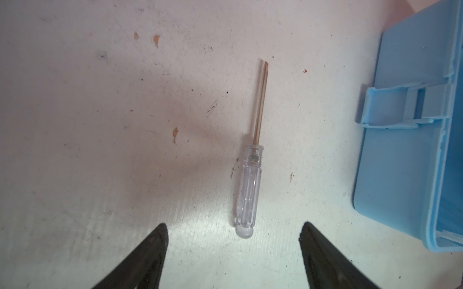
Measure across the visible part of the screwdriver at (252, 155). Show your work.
True size ≈ 14.9 cm
Edge pixels: (242, 237), (265, 61)
Size in the image = √((265 - 242)² + (237 - 61)²) = 177 px
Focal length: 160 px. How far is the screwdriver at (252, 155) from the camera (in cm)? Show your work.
Depth = focal length × true size / size in the image = 160 × 14.9 / 177 = 13.5 cm
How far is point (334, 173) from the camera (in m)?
0.200
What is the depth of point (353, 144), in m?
0.214
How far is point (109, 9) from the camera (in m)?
0.104
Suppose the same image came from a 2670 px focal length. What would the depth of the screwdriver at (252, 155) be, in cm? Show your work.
Depth = focal length × true size / size in the image = 2670 × 14.9 / 177 = 224.8 cm
